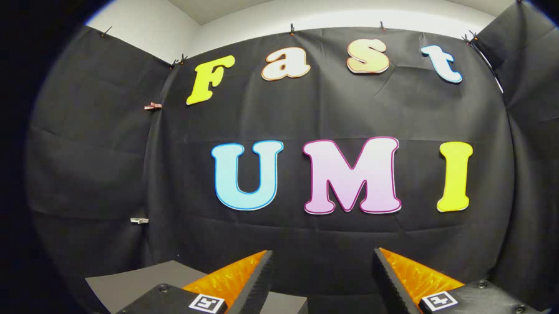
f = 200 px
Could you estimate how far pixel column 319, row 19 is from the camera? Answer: 0.938 m
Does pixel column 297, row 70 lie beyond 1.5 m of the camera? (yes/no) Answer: No
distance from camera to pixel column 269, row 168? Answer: 0.821 m
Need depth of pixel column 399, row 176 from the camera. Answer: 0.649 m
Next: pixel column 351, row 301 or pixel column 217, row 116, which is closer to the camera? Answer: Pixel column 351, row 301
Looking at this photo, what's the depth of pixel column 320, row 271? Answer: 0.669 m
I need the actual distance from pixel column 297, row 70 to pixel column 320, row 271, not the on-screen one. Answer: 1.033 m
